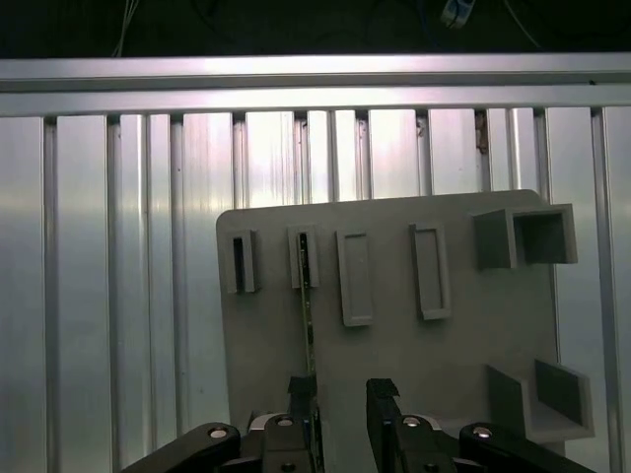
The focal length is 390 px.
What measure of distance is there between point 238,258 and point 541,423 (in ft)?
0.632

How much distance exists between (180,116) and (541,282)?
0.255m

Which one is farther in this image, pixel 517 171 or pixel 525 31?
pixel 525 31

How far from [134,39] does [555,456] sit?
1261mm

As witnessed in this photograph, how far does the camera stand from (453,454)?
107 millimetres

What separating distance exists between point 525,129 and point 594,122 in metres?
0.051

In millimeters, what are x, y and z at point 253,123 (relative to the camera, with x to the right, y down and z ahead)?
(-39, -76, 251)

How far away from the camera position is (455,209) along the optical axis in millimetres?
245

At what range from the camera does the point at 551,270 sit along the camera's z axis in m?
0.251

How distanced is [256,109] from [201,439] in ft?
0.666

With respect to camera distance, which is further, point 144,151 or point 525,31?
point 525,31

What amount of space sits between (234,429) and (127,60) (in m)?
0.239

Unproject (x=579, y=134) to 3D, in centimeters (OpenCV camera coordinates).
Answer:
(17.7, -7.2, 25.8)

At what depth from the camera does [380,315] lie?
0.240 m

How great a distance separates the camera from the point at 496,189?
0.254 metres

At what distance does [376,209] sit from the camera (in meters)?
0.242

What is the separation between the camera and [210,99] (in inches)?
9.84

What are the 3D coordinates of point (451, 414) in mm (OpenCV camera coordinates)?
(85, 106, 240)

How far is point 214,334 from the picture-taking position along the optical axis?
0.801 ft

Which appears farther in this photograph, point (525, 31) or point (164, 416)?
point (525, 31)

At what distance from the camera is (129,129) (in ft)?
0.813
